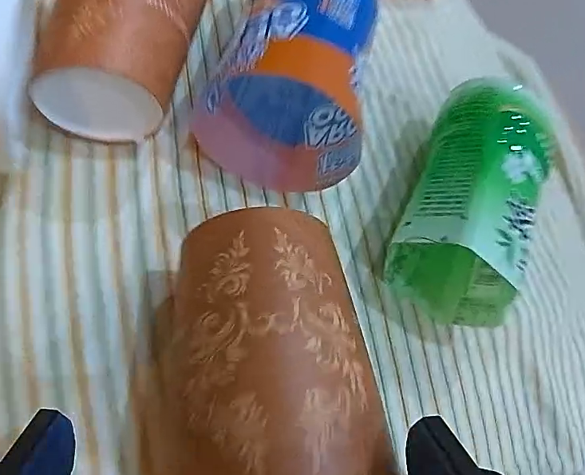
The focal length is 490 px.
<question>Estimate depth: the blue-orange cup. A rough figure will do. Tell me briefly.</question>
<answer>Somewhere near 16 cm.</answer>
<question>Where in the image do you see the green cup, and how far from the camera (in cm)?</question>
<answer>column 479, row 200, 19 cm</answer>
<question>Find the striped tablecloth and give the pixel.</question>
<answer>column 0, row 296</answer>
